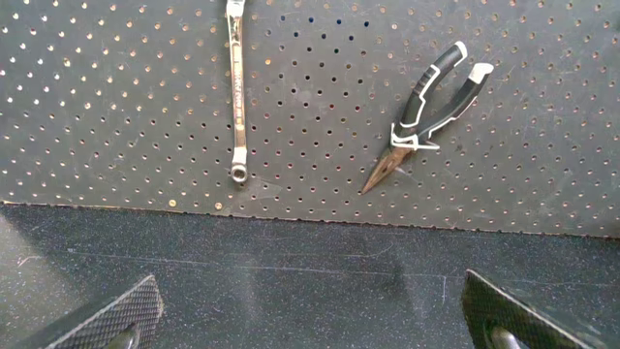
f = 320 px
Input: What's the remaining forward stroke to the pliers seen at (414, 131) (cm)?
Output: 23 centimetres.
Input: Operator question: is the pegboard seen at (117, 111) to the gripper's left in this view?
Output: Yes.
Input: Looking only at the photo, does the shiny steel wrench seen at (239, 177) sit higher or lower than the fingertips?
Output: Higher.
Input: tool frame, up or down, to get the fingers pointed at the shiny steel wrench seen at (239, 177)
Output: Down.
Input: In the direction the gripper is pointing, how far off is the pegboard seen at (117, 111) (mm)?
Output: 229 millimetres.
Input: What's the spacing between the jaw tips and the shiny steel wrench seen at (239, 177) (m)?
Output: 0.25 metres.
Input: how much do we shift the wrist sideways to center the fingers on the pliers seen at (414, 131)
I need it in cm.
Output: Right 9 centimetres.
